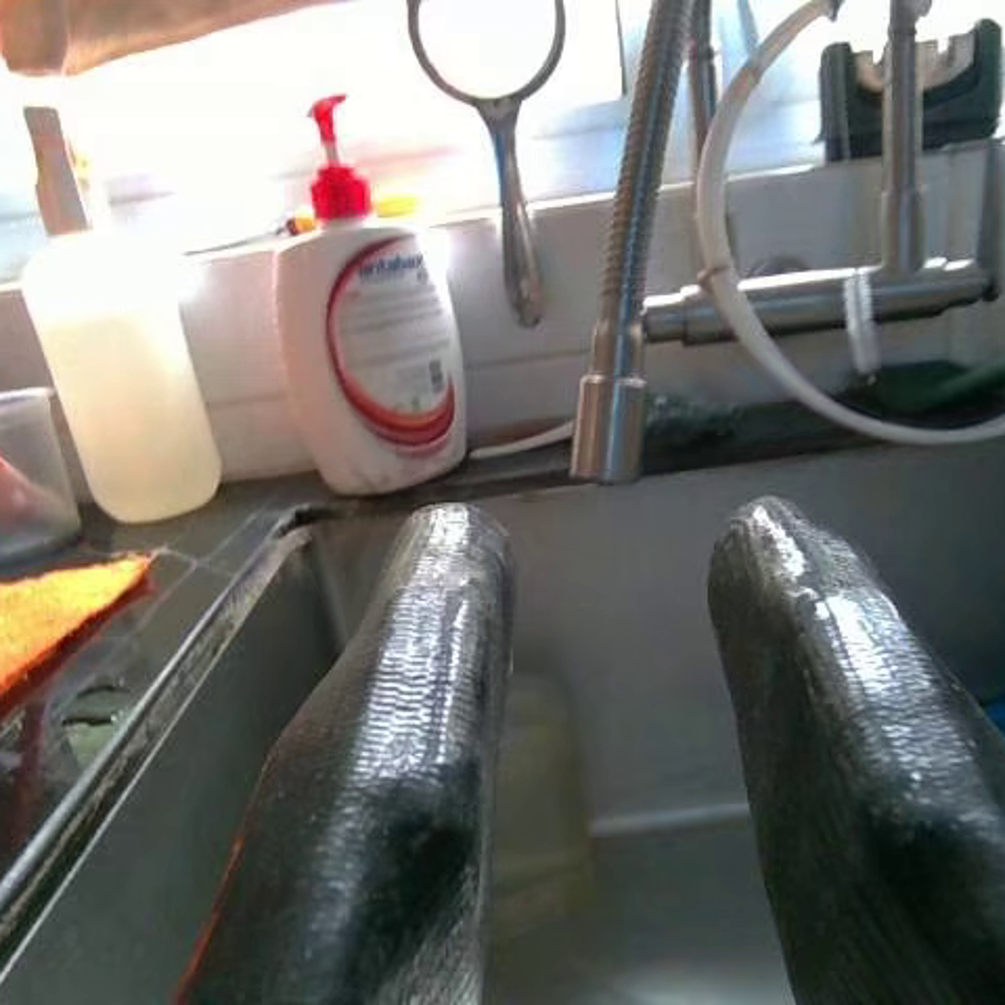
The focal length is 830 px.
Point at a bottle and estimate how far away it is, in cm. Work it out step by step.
Location: (541, 796)
Edge pixels: (540, 927), (546, 676)
Size in pixels = √((546 − 540)² + (927 − 676)²) = 251 px
Real size ≈ 13.7 cm
Depth = focal length × real size ÷ size in pixels = 830 × 13.7 ÷ 251 = 45.3 cm
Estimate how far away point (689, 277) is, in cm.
42.5
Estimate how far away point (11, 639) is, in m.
0.316
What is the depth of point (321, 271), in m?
0.403
